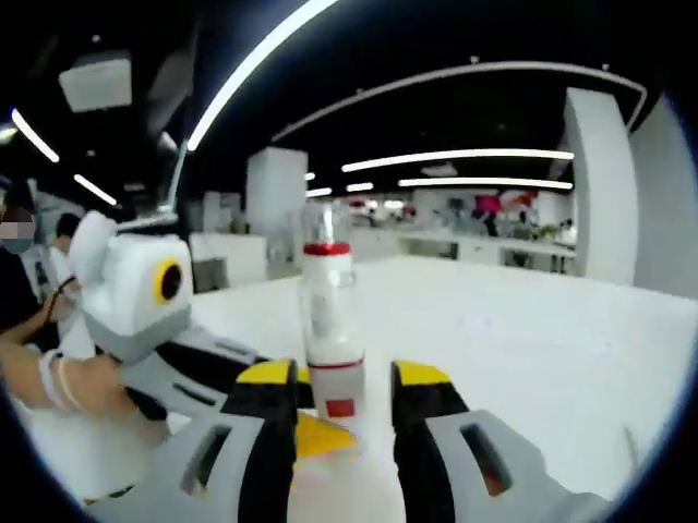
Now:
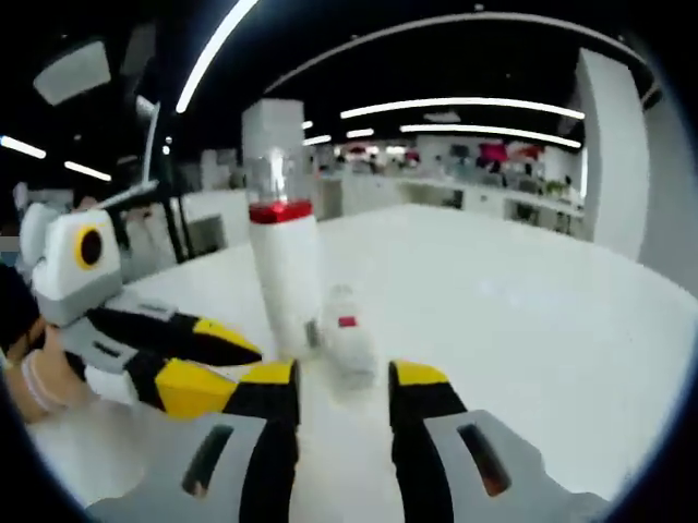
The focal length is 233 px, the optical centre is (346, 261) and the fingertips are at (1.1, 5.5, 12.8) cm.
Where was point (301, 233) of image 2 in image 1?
[340, 275]
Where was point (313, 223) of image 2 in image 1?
[350, 262]
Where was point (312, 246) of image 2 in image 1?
[345, 287]
